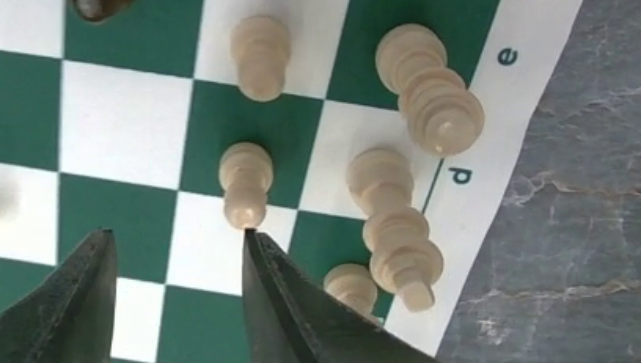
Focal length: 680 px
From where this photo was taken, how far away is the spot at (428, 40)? I'd estimate 0.177 m.
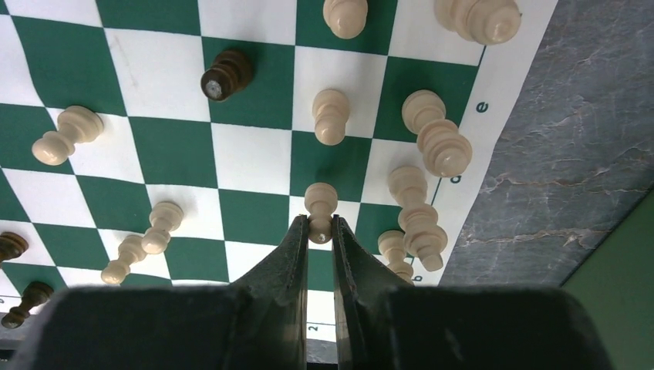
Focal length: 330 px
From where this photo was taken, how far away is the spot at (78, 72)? I'd estimate 0.139 m.
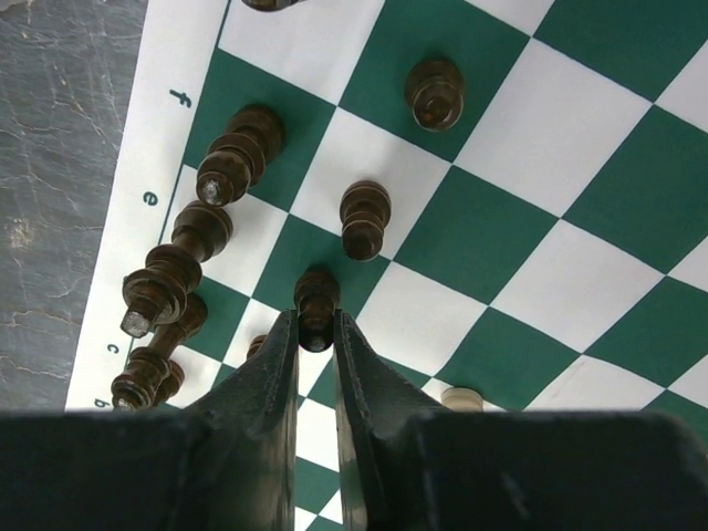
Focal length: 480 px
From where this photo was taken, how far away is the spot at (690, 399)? I'd estimate 0.178 m.
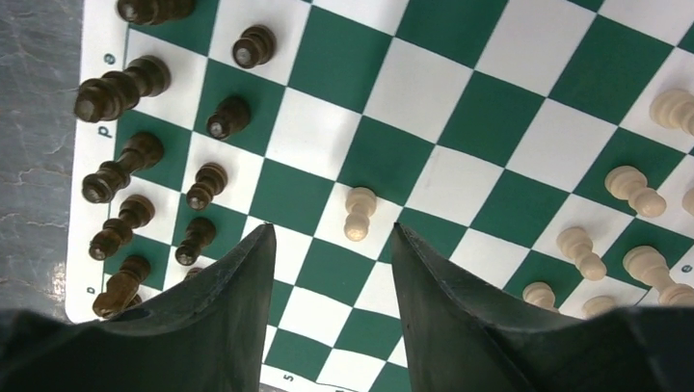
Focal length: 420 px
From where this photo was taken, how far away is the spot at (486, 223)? I'd estimate 0.217 m.
